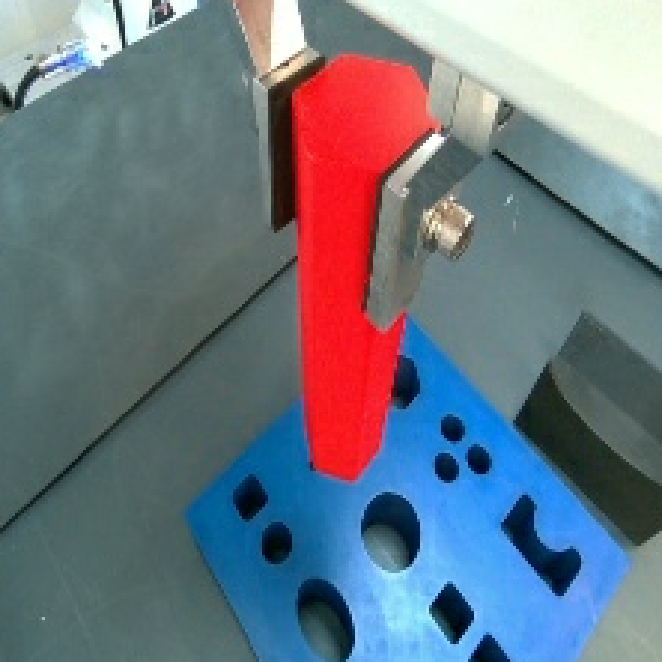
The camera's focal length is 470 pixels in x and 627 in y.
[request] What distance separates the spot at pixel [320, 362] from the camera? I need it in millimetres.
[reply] Somewhere near 179 mm.
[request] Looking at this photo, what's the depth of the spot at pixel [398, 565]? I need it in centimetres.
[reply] It's about 37.1 cm away.
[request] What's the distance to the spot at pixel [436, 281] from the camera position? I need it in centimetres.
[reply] The spot at pixel [436, 281] sits about 50.8 cm away.
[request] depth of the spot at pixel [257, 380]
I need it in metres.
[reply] 0.444 m or so.
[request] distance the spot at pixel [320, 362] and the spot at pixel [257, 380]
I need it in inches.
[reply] approx 10.8 in
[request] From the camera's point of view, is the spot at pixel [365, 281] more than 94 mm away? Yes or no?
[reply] yes
